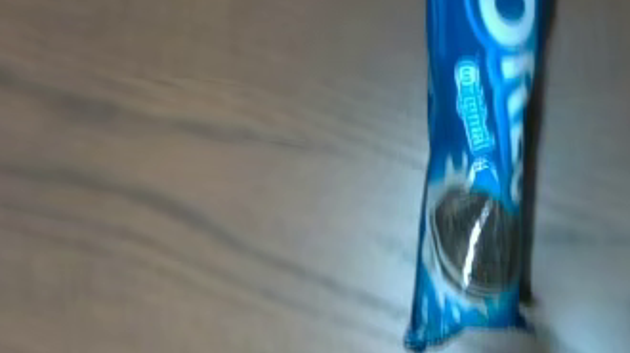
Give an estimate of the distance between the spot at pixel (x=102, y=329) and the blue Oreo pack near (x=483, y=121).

25.5 cm

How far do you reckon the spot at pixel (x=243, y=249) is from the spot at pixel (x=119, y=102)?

9.1 cm

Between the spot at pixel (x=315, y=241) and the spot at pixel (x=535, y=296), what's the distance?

10.6 cm

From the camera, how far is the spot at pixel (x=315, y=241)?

30.1 cm

